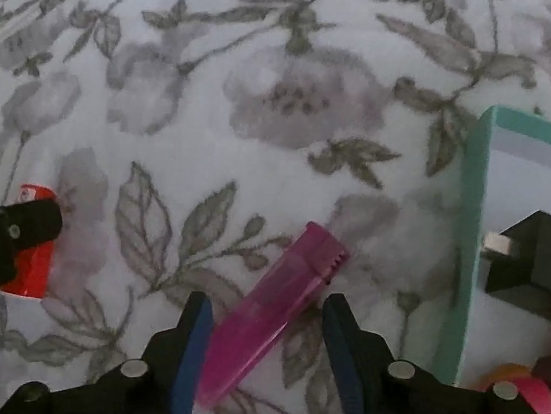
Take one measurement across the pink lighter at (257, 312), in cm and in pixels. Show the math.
True size ≈ 1.8 cm
Opposite edges: (243, 299), (280, 333)
Size in the image = √((280 − 243)² + (333 − 299)²) = 50 px
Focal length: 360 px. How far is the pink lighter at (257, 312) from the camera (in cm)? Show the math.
Depth = focal length × true size / size in the image = 360 × 1.8 / 50 = 13.0 cm
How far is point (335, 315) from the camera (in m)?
0.102
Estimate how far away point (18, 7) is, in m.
0.222
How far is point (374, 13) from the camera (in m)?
0.168
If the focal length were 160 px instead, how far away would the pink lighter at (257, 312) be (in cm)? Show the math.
Depth = focal length × true size / size in the image = 160 × 1.8 / 50 = 5.8 cm
